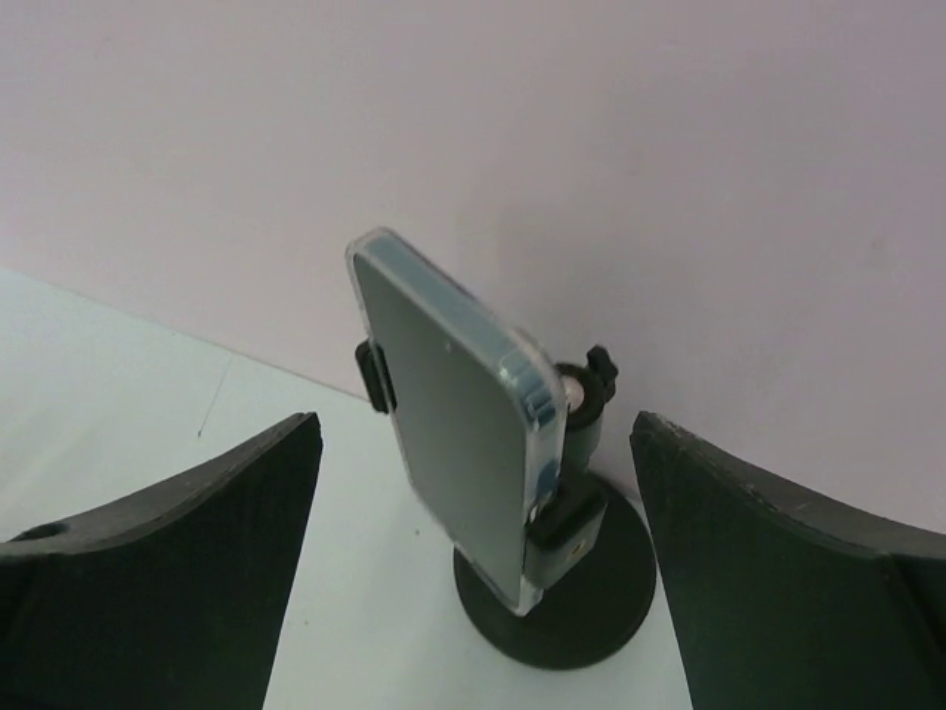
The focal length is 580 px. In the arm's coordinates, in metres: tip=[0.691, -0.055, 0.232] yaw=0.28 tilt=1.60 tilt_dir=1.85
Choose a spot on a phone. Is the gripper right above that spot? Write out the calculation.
Phone: at (478, 410)
Going straight down, the gripper lands at: (475, 424)
Error right in the image ≈ 0.000 m
Error up in the image ≈ 0.001 m
Image right, in the arm's axes = (cos(yaw), sin(yaw)) = (cos(0.28), sin(0.28)) = (0.961, 0.276)
Image up, in the arm's axes = (-sin(yaw), cos(yaw)) = (-0.276, 0.961)
Move = error right * image right + error up * image up = 0.000 * (0.961, 0.276) + 0.001 * (-0.276, 0.961) = (0.000, 0.001) m
Target = tip + move = (0.691, -0.055) + (0.000, 0.001) = (0.691, -0.054) m
Distance to move = sqrt(0.000^2 + 0.001^2) = 0.001 m
Lined up (within 0.02 m)? 0.001 < 0.02, so yes
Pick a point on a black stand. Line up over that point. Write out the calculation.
Black stand: at (589, 614)
Going straight down, the gripper lands at: (475, 424)
Error right in the image ≈ 0.054 m
Error up in the image ≈ 0.011 m, ignoring height (the point only appears below the landing spot because of the viewpoint)
Image right, in the arm's axes = (cos(yaw), sin(yaw)) = (cos(0.28), sin(0.28)) = (0.961, 0.276)
Image up, in the arm's axes = (-sin(yaw), cos(yaw)) = (-0.276, 0.961)
Move = error right * image right + error up * image up = 0.054 * (0.961, 0.276) + 0.011 * (-0.276, 0.961) = (0.049, 0.025) m
Target = tip + move = (0.691, -0.055) + (0.049, 0.025) = (0.740, -0.030) m
Distance to move = sqrt(0.049^2 + 0.025^2) = 0.055 m
Lined up to begin with (within 0.02 m)? 0.055 >= 0.02, so no
